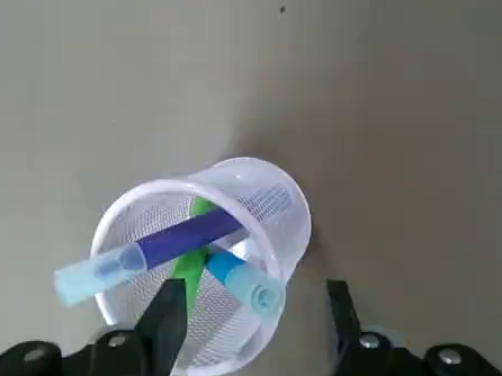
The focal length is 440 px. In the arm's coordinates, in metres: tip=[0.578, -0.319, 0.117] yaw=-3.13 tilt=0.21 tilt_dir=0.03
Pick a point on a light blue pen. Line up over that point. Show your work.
Light blue pen: pixel (244, 283)
Going straight down, the gripper lands at: (272, 274)
Error right in the image ≈ -0.012 m
Error up in the image ≈ -0.005 m
Image right, in the arm's axes = (cos(yaw), sin(yaw)) = (cos(-3.13), sin(-3.13)) = (-1.000, -0.012)
Image up, in the arm's axes = (-sin(yaw), cos(yaw)) = (0.012, -1.000)
Move = error right · image right + error up · image up = -0.012 · (-1.000, -0.012) + (-0.005) · (0.012, -1.000) = (0.012, 0.005) m
Goal = tip + move = (0.578, -0.319) + (0.012, 0.005) = (0.590, -0.314) m
Length of the move = √(0.012² + 0.005²) = 0.013 m
Lined up before the move (within 0.02 m)? 0.013 < 0.02, so yes
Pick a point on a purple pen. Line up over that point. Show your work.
Purple pen: pixel (161, 247)
Going straight down, the gripper lands at: (272, 274)
Error right in the image ≈ -0.057 m
Error up in the image ≈ 0.004 m
Image right, in the arm's axes = (cos(yaw), sin(yaw)) = (cos(-3.13), sin(-3.13)) = (-1.000, -0.012)
Image up, in the arm's axes = (-sin(yaw), cos(yaw)) = (0.012, -1.000)
Move = error right · image right + error up · image up = -0.057 · (-1.000, -0.012) + 0.004 · (0.012, -1.000) = (0.057, -0.003) m
Goal = tip + move = (0.578, -0.319) + (0.057, -0.003) = (0.635, -0.322) m
Length of the move = √(0.057² + (-0.003)²) = 0.057 m
Lined up before the move (within 0.02 m)? 0.057 ≥ 0.02, so no
